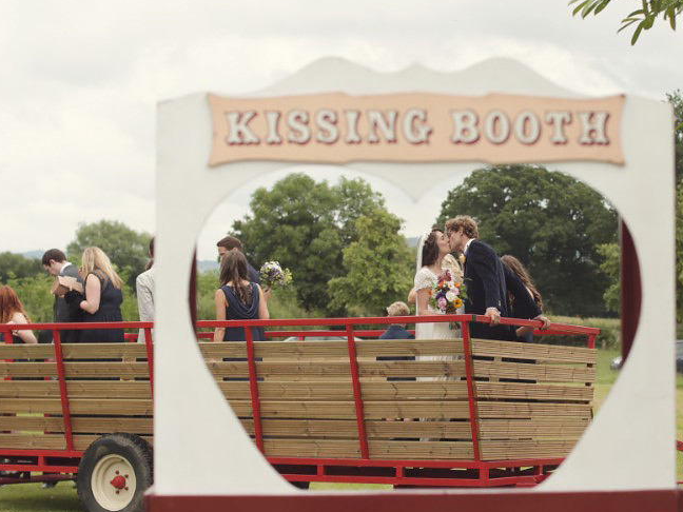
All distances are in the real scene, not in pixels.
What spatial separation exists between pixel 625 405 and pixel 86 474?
5.93 meters

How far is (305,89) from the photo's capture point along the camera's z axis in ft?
11.8

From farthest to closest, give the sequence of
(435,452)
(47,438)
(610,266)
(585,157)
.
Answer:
1. (610,266)
2. (47,438)
3. (435,452)
4. (585,157)

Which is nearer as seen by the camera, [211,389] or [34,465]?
[211,389]

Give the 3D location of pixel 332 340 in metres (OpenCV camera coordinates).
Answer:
(-0.05, 0.49, 7.19)

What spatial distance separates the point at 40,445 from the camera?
29.7 feet

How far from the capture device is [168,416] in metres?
3.64

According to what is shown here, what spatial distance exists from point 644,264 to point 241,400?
14.7 feet

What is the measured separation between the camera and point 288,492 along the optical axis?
3630 mm

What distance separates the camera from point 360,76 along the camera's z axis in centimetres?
360

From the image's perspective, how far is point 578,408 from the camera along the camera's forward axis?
25.3ft

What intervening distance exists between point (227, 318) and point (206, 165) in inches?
195

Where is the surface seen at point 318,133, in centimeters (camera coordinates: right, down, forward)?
(-6, -35, 357)

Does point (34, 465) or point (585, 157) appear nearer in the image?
point (585, 157)

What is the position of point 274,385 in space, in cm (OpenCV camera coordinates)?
(-40, 78, 755)

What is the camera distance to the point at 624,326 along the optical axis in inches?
146

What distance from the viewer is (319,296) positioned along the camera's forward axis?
45.8 meters

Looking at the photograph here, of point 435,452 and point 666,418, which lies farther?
point 435,452

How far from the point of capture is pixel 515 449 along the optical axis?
7.13 metres

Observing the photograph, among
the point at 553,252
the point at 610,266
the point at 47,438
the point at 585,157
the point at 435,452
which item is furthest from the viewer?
the point at 553,252

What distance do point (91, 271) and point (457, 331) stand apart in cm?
307

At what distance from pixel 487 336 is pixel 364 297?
30.1 meters

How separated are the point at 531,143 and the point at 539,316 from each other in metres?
4.78
